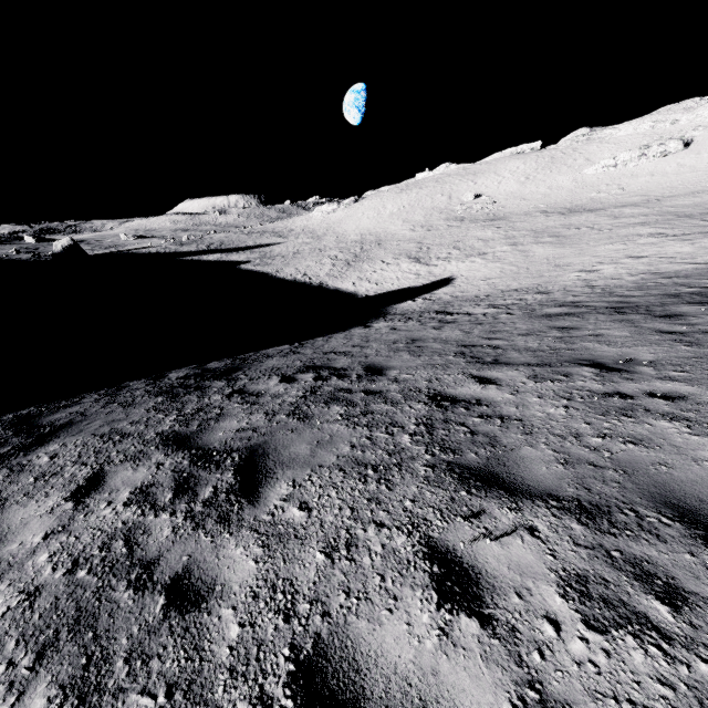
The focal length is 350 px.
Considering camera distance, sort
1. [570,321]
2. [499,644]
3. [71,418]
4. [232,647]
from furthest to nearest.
1. [570,321]
2. [71,418]
3. [232,647]
4. [499,644]

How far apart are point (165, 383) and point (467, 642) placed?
8.64m

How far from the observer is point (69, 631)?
245 cm

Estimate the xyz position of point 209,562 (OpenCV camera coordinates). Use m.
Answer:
(-1.18, 1.71, 2.90)

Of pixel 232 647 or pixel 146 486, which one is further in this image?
pixel 146 486

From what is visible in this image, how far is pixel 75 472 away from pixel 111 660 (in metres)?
3.03

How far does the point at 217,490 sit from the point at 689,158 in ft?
235

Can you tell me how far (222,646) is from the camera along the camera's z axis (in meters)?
2.26

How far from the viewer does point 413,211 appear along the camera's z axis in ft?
216

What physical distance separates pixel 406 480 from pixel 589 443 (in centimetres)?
209

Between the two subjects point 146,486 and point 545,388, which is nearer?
point 146,486

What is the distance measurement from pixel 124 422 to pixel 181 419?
1.08 metres

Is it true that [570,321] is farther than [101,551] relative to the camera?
Yes

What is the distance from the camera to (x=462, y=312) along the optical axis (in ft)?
57.6

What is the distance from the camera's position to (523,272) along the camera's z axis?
27.2m

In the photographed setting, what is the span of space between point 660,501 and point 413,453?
2.16m

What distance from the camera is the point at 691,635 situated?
1.95 meters

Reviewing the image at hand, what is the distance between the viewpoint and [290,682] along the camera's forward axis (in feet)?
6.63

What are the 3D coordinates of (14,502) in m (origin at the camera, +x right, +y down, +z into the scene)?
(-3.83, 1.68, 4.00)

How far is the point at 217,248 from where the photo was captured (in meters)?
70.8

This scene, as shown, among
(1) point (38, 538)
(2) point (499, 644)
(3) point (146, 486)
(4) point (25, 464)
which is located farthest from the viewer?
(4) point (25, 464)

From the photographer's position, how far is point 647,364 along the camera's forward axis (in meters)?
5.80

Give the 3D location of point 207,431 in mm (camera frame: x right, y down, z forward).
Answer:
(-2195, 1168, 5301)
